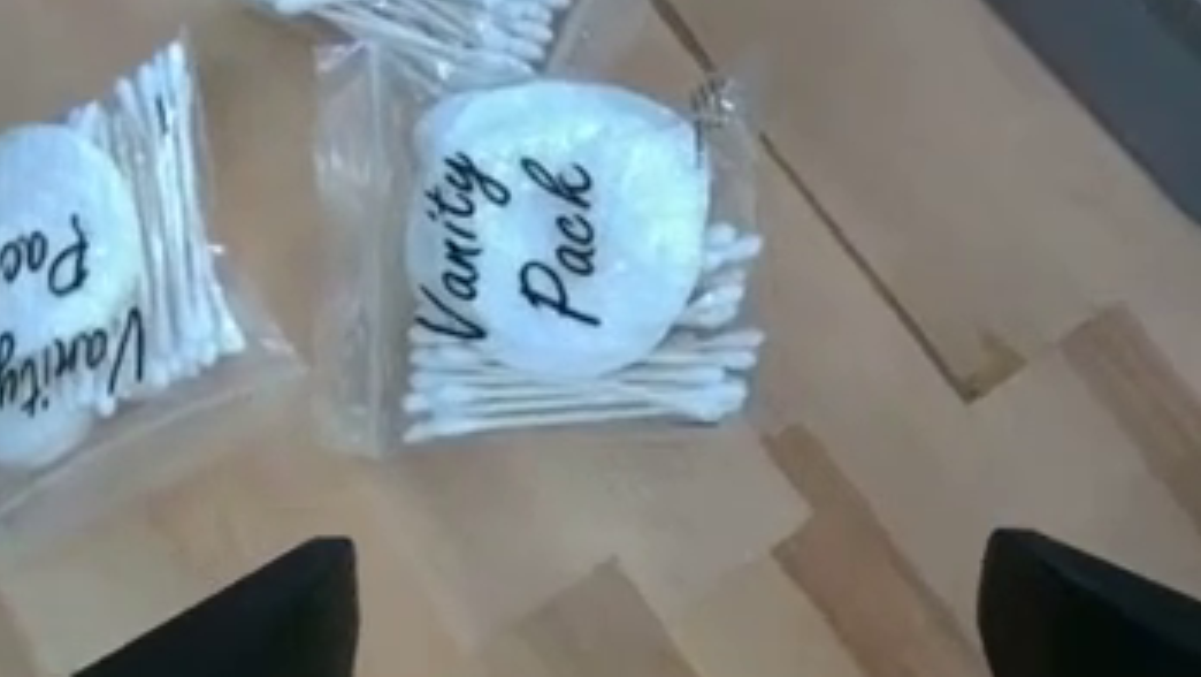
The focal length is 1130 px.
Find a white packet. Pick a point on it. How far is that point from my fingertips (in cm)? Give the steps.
Where the fingertips would meet: pixel (698, 598), depth ≈ 10.9 cm
White packet: pixel (115, 354), depth ≈ 26.6 cm
Ahead = object depth - fingertip depth = 26.6 - 10.9 = 15.7 cm
Right of the fingertips ≈ -12.3 cm
Down from the fingertips ≈ -3.1 cm
Total distance = √(ahead² + right² + down²) = √(15.7² + (-12.3)² + (-3.1)²) = 20.2 cm
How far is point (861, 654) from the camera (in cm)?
25.7
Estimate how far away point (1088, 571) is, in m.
0.098
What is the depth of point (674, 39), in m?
0.284
